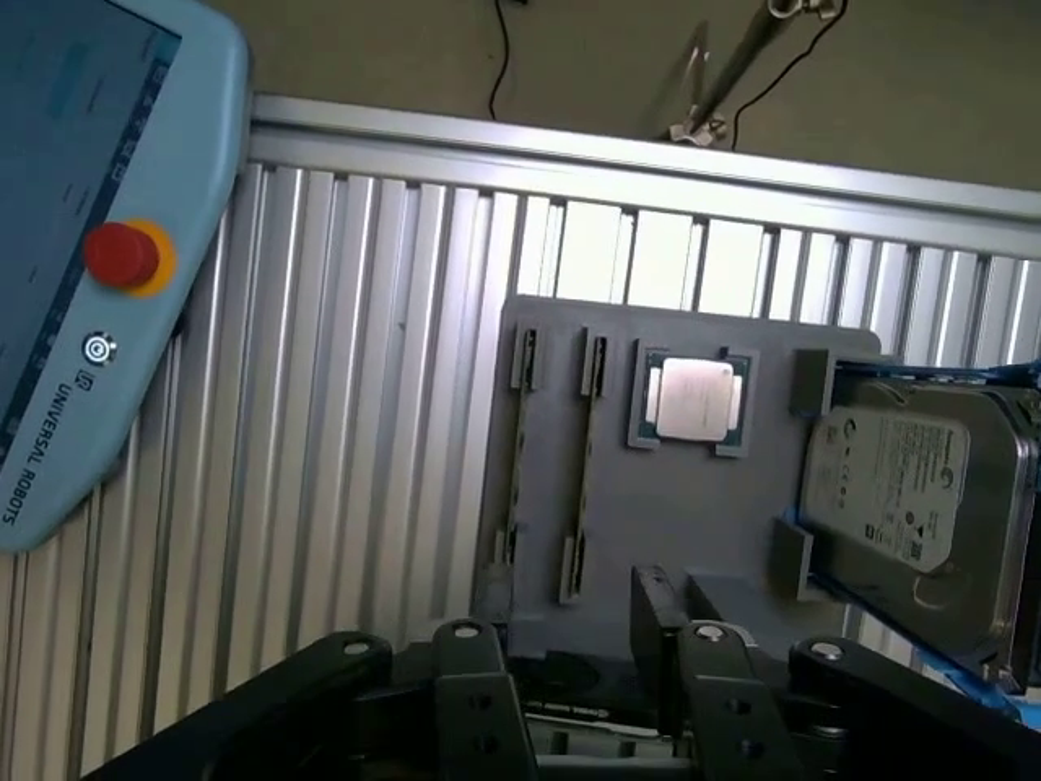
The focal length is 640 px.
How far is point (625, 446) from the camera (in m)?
0.351
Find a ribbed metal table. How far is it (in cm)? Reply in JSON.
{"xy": [360, 409], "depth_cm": 35.9}
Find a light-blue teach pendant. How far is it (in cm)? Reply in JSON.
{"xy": [82, 244], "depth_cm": 31.5}
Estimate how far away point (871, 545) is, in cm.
27.9
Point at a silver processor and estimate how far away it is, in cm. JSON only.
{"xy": [698, 399], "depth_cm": 33.6}
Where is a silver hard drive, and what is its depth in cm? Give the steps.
Position in the image: (919, 490)
Endpoints: (918, 641), (923, 384)
Size in pixels = √((923 - 918)² + (641 - 384)²) = 257 px
True size ≈ 10.0 cm
Distance = focal length × true size / size in pixels = 640 × 10.0 / 257 = 24.9 cm
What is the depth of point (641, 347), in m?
0.337
